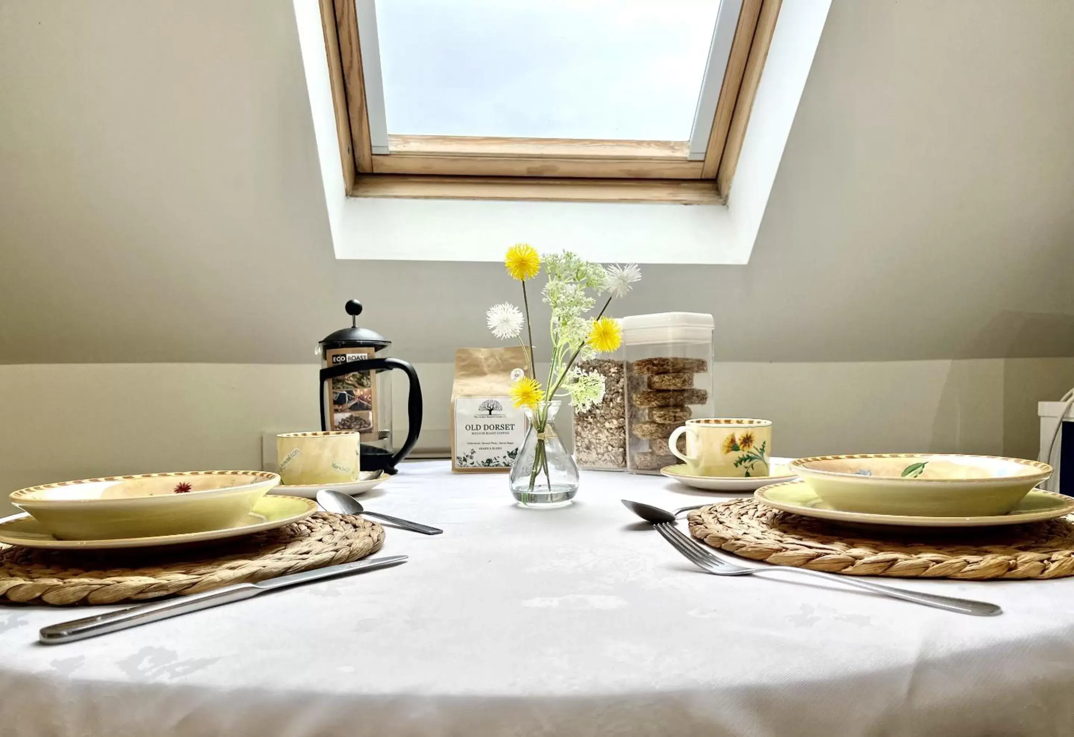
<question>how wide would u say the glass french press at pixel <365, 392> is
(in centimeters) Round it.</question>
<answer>Best guess: 13 centimeters.</answer>
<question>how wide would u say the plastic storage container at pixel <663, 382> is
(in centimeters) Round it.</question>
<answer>Best guess: 11 centimeters.</answer>
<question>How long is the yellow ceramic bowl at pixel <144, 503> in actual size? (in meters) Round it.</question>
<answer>About 0.17 meters.</answer>
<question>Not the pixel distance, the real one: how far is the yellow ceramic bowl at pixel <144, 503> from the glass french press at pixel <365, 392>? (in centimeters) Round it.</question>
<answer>My estimate is 57 centimeters.</answer>
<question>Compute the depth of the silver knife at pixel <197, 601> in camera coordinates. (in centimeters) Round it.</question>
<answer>Roughly 50 centimeters from the viewpoint.</answer>
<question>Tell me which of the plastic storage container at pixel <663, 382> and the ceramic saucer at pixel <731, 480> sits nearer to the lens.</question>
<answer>The ceramic saucer is closest.</answer>
